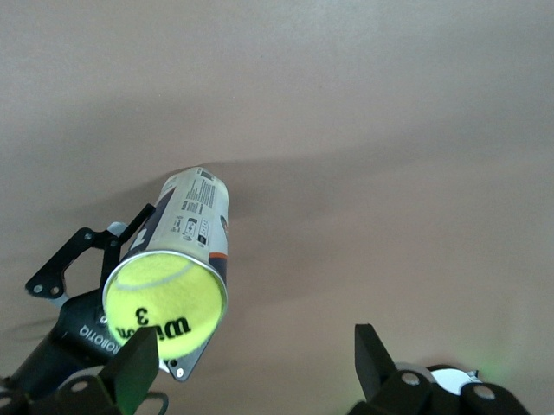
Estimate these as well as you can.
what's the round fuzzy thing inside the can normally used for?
playing tennis
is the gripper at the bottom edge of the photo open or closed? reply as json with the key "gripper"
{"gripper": "open"}
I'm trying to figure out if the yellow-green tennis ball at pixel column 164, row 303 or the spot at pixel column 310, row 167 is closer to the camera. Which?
yellow-green tennis ball at pixel column 164, row 303
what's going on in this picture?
a black robot gripper holds a can with a yellow-green tennis ball showing at its end, over a plain greyish surface, with the dark fingers of another gripper along the bottom edge.
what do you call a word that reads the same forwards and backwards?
it's called a palindrome.
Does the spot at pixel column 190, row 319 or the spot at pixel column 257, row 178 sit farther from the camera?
spot at pixel column 257, row 178
